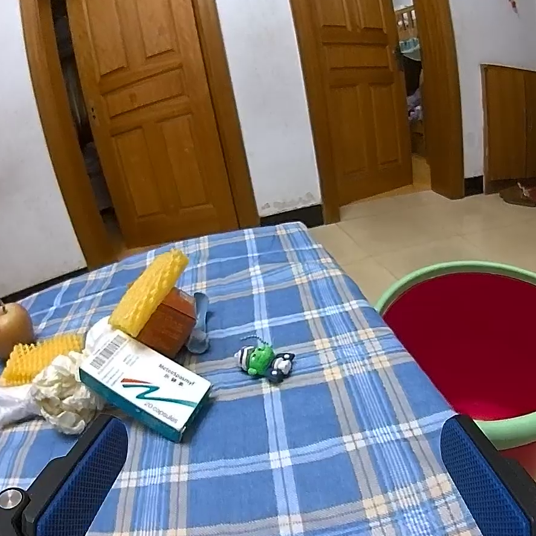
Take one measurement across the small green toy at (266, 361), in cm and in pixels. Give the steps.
True size: about 4.4 cm
Opposite edges: (239, 350), (291, 373)
Size in the image = sqrt((291 - 239)^2 + (373 - 350)^2) = 57 px
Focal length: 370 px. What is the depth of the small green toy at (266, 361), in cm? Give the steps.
Distance from the camera = focal length * true size / size in the image = 370 * 4.4 / 57 = 28.6 cm
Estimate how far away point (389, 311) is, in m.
0.392
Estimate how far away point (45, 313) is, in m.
0.451
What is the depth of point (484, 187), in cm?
216.2
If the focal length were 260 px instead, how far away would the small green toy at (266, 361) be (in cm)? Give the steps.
Distance from the camera = focal length * true size / size in the image = 260 * 4.4 / 57 = 20.1 cm
